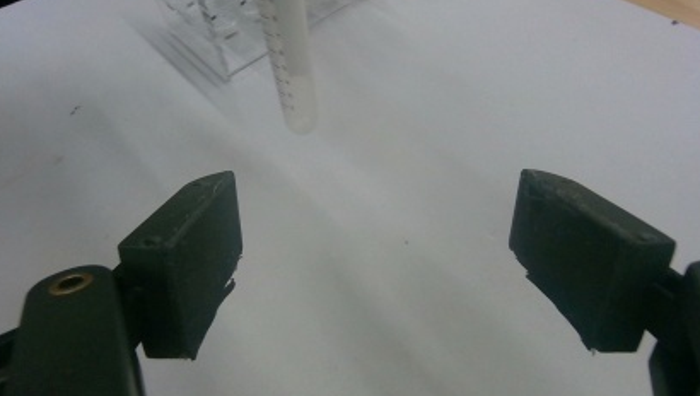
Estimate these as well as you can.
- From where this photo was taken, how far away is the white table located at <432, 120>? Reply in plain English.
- The distance between the lens and the white table located at <432, 120> is 23.7 centimeters.
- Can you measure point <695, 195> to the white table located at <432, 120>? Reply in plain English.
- The distance from point <695, 195> to the white table located at <432, 120> is 15.2 centimeters.
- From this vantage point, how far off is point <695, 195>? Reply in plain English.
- The z-distance from the camera to point <695, 195> is 20.7 centimeters.
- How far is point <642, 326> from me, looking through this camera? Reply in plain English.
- The range from the camera to point <642, 326> is 7.3 centimeters.
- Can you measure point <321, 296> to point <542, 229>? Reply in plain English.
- The actual distance between point <321, 296> and point <542, 229> is close to 11.7 centimeters.
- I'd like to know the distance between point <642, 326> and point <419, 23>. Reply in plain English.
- The estimated distance from point <419, 23> to point <642, 326> is 26.8 centimeters.
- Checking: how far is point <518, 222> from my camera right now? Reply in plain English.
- The distance from the camera to point <518, 222> comes out to 9.8 centimeters.
